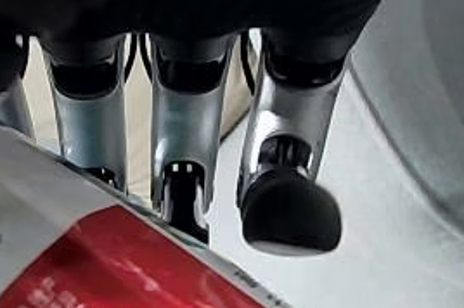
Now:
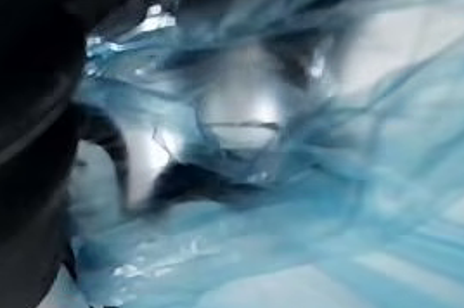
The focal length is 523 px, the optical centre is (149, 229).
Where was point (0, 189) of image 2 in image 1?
on the gripper
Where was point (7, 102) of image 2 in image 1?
on the gripper
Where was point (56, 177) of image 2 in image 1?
on the gripper
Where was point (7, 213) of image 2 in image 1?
on the gripper
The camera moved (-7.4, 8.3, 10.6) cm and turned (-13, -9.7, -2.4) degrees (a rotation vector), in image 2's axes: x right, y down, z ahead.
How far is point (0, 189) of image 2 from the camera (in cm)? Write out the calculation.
Match in image 1: it moves with the camera, so can't triangulate
Depth ≈ 7.5 cm
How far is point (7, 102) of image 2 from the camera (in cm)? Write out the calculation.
Match in image 1: it moves with the camera, so can't triangulate
Depth ≈ 6.5 cm
